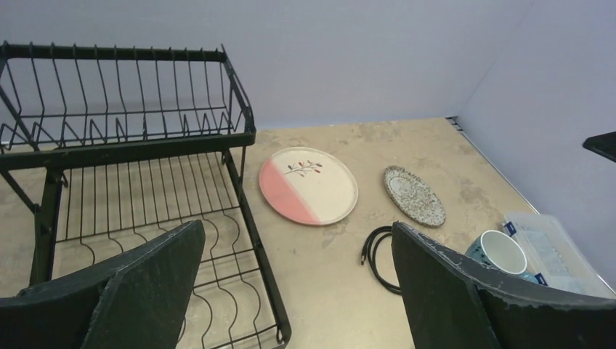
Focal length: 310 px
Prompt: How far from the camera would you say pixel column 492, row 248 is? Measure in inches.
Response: About 21.8in from the camera.

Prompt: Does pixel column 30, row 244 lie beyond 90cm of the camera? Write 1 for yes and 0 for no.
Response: 0

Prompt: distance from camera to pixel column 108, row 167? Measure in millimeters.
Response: About 584mm.

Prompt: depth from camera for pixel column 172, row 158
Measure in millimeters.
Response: Pixel column 172, row 158 sits about 632mm away.

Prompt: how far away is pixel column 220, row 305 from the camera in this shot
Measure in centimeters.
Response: The depth is 46.5cm.

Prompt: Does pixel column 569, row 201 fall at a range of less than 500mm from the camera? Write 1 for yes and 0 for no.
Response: 0

